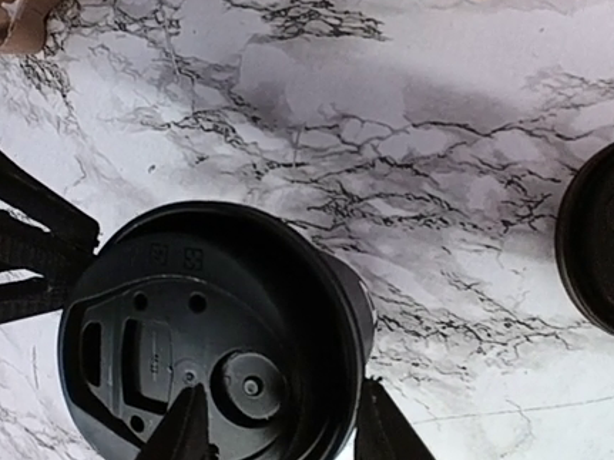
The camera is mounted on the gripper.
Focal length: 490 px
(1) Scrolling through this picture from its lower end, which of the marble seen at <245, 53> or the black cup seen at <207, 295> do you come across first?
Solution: the black cup
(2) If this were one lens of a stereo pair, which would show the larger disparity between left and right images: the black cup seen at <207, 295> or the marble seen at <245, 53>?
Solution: the black cup
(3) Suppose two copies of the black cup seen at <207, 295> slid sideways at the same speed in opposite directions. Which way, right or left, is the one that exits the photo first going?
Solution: left
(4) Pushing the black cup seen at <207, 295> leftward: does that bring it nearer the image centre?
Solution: no
